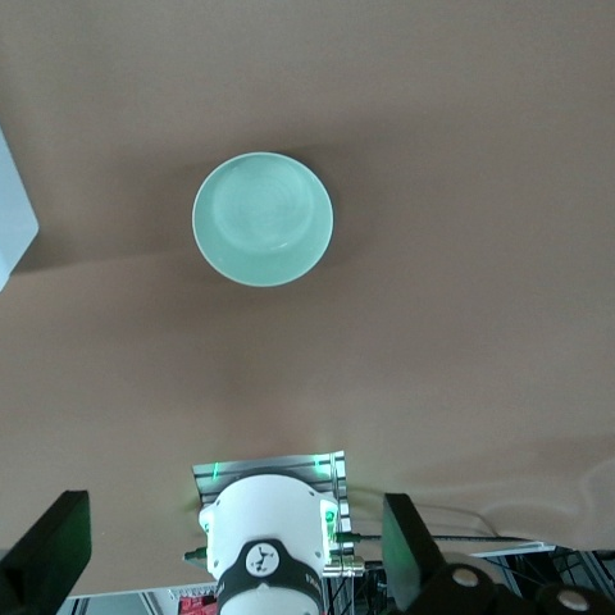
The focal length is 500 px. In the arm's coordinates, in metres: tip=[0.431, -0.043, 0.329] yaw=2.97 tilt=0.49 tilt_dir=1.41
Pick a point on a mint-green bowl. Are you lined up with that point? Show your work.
Mint-green bowl: pixel (262, 210)
Where the gripper would land: (253, 179)
Error right in the image ≈ 0.007 m
Error up in the image ≈ -0.030 m
Image right, in the arm's axes = (cos(yaw), sin(yaw)) = (cos(2.97), sin(2.97)) = (-0.985, 0.171)
Image up, in the arm's axes = (-sin(yaw), cos(yaw)) = (-0.171, -0.985)
Move = error right · image right + error up · image up = 0.007 · (-0.985, 0.171) + (-0.030) · (-0.171, -0.985) = (-0.002, 0.031) m
Goal = tip + move = (0.431, -0.043) + (-0.002, 0.031) = (0.429, -0.012) m
Distance to move = √((-0.002)² + 0.031²) = 0.031 m
Lined up (within 0.02 m)? 0.031 ≥ 0.02, so no
